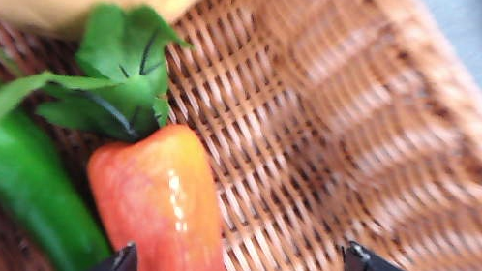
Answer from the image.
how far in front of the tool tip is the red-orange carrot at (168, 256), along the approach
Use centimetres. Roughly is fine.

About 1 centimetre, forward only.

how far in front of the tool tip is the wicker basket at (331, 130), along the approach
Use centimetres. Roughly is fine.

About 7 centimetres, forward only.

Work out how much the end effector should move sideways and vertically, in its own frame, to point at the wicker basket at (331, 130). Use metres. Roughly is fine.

To line the gripper up with the wicker basket at (331, 130) in its own frame, it should move 0.04 metres to the right and 0.02 metres up.

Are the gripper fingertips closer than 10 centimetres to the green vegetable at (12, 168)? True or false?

True

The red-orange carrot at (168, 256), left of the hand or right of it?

The red-orange carrot at (168, 256)? left.

